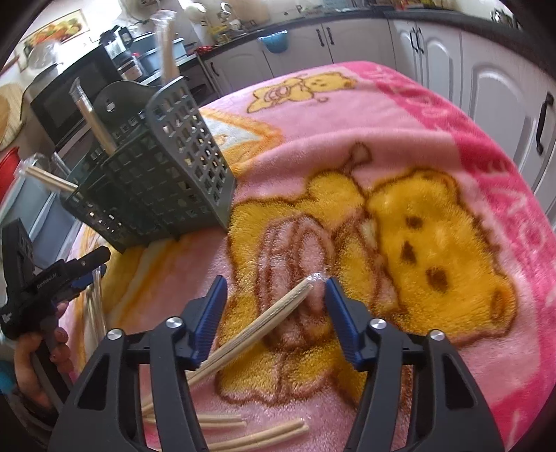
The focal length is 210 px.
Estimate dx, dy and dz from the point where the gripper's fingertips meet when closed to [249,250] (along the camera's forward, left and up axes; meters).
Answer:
(0.030, 0.021, 0.020)

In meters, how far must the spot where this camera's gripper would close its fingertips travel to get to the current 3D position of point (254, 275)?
0.022

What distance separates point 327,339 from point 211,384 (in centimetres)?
7.9

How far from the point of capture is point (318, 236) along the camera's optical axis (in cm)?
14.6

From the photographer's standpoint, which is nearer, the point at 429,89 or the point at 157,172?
the point at 157,172

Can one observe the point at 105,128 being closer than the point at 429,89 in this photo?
Yes

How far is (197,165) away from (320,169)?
0.344ft

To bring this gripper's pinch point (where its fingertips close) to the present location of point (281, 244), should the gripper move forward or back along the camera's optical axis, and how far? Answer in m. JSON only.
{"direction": "forward", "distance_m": 0.023}

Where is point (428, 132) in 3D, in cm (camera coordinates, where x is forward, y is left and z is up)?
(14.9, -14.5, 9.1)

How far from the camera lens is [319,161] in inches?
7.24

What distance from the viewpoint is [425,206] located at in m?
0.128

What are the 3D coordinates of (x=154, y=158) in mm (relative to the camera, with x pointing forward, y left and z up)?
(120, 81, 46)

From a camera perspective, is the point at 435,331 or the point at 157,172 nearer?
the point at 435,331

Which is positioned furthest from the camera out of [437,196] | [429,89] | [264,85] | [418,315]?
[429,89]

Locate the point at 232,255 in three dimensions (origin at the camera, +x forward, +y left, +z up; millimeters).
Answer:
(161, 33, -21)

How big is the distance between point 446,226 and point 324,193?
9.9 centimetres

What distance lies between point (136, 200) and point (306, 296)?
15.2 centimetres

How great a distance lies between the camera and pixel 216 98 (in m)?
1.283

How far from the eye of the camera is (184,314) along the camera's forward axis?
0.272ft

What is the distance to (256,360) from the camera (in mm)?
109

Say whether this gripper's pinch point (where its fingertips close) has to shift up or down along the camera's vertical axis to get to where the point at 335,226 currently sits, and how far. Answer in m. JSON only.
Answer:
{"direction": "up", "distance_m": 0.038}

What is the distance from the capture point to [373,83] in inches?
10.49

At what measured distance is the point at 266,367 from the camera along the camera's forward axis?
10.5cm

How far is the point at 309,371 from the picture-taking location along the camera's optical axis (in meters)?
0.097

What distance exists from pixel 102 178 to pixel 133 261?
0.112 m

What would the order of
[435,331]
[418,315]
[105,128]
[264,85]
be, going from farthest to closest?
[264,85] > [105,128] > [418,315] > [435,331]

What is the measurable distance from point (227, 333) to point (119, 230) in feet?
0.553
